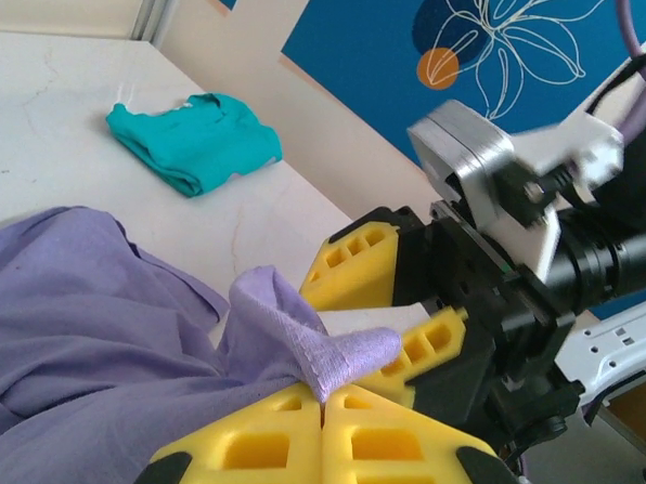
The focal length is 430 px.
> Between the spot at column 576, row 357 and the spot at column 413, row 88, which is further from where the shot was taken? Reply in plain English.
The spot at column 413, row 88 is more distant.
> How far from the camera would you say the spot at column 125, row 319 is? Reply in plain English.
Roughly 30 centimeters.
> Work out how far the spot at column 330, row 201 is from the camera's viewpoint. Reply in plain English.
The depth is 72 centimeters.
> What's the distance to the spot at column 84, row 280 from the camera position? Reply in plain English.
The camera is 31 centimeters from the spot at column 84, row 280.
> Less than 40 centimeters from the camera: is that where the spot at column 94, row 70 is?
No.
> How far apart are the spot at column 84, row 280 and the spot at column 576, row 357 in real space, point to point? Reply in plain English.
That's roughly 44 centimeters.
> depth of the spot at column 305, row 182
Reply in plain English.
The camera is 72 centimeters from the spot at column 305, row 182.
